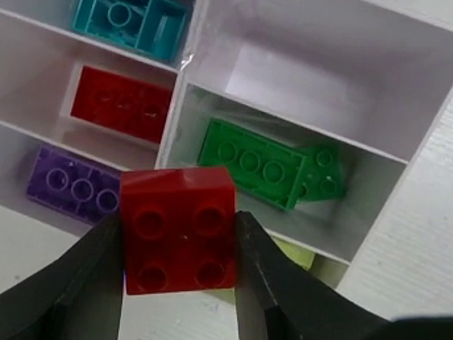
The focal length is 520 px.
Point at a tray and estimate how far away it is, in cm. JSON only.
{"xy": [420, 121], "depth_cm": 20.2}
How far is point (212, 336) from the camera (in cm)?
33.4
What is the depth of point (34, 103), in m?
0.29
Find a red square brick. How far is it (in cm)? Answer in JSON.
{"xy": [178, 229], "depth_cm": 14.5}
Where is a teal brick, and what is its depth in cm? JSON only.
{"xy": [128, 16], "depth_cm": 29.5}
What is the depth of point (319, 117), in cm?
31.0
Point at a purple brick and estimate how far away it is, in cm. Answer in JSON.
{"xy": [75, 183], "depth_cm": 29.3}
